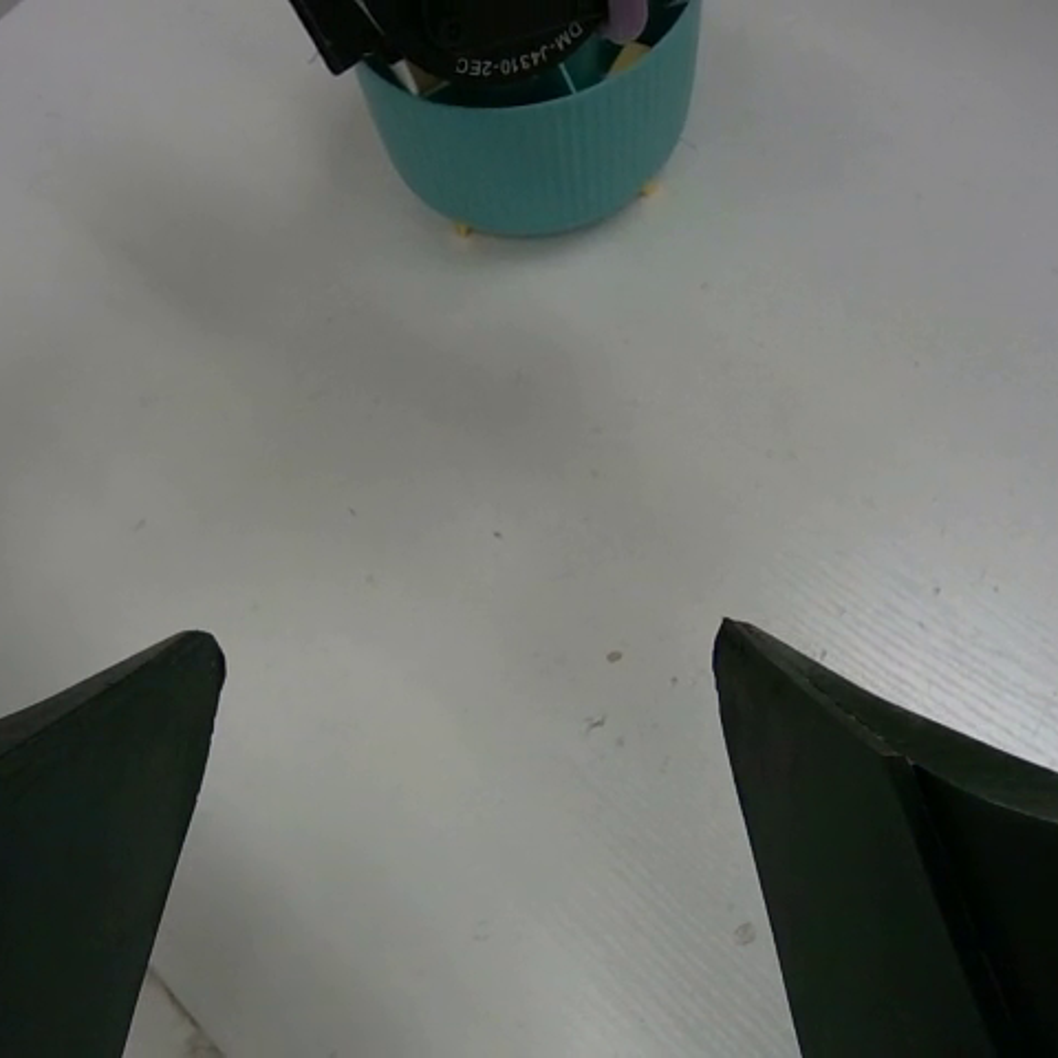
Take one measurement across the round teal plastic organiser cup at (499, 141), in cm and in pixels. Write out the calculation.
Real size ≈ 12.9 cm
Edges: (392, 163), (688, 103)
Size in pixels = √((688 - 392)² + (163 - 103)²) = 302 px
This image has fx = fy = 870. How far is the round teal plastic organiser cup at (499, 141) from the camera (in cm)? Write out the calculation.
Distance = focal length · real size / size in pixels = 870 · 12.9 / 302 = 37.2 cm
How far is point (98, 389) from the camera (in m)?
0.419
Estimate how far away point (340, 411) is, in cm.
39.5
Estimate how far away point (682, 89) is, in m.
0.358
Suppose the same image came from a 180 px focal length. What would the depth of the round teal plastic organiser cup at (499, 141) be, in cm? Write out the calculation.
Distance = focal length · real size / size in pixels = 180 · 12.9 / 302 = 7.7 cm
